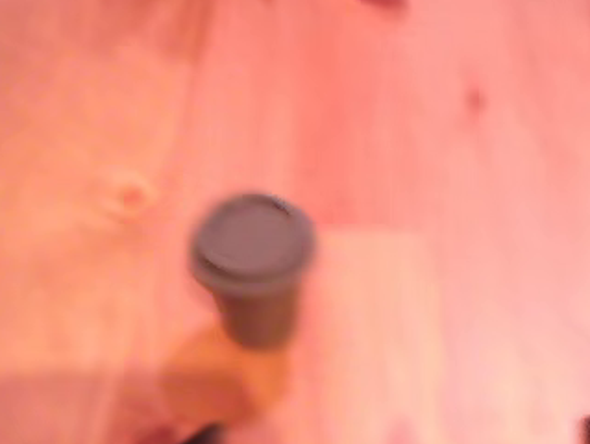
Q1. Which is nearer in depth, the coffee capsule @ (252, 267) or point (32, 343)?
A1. coffee capsule @ (252, 267)

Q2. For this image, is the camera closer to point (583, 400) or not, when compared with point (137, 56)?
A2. Yes

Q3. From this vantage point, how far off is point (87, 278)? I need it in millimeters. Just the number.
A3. 278

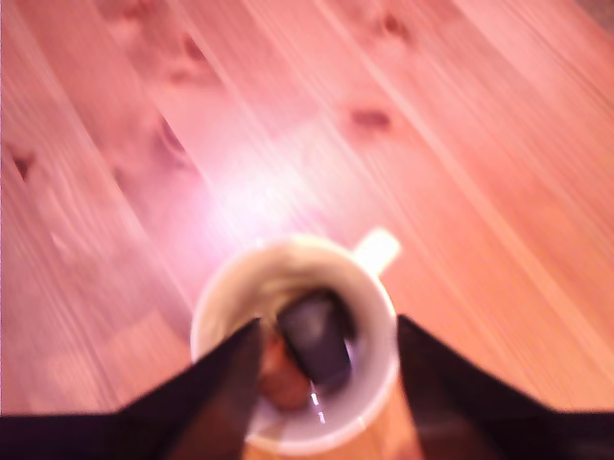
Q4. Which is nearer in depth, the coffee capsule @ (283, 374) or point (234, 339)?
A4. point (234, 339)

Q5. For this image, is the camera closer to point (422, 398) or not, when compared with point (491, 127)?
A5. Yes

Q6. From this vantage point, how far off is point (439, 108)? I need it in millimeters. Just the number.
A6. 297

